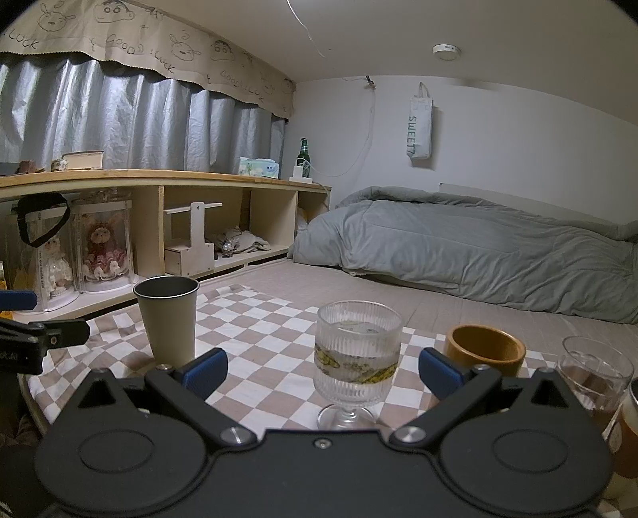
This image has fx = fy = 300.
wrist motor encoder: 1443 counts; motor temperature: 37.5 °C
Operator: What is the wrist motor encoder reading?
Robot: 1443 counts
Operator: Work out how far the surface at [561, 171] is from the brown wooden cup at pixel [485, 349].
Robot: 55.6 inches.
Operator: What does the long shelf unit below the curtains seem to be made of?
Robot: Light-coloured wood
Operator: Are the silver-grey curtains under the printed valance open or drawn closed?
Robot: The silver-grey curtains are drawn closed.
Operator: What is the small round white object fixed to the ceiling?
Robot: It looks like a smoke detector.
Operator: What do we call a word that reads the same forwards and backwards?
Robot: A word that reads the same in both directions is called a palindrome.
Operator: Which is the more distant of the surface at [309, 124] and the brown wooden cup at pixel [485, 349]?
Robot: The surface at [309, 124].
